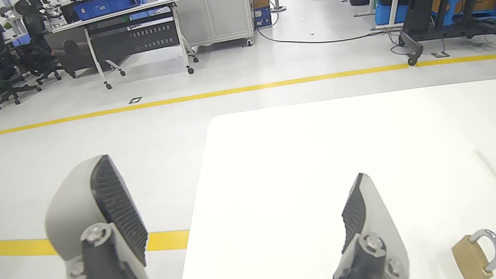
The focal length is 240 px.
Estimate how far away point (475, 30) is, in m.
1.850
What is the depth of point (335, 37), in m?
2.561
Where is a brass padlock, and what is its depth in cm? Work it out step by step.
Position in the image: (472, 261)
Edge pixels: (467, 235), (492, 276)
Size in the image = √((492 - 467)² + (276 - 235)²) = 48 px
Actual size ≈ 4.4 cm
Depth = focal length × actual size / size in the image = 240 × 4.4 / 48 = 22.0 cm
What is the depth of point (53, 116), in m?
2.304
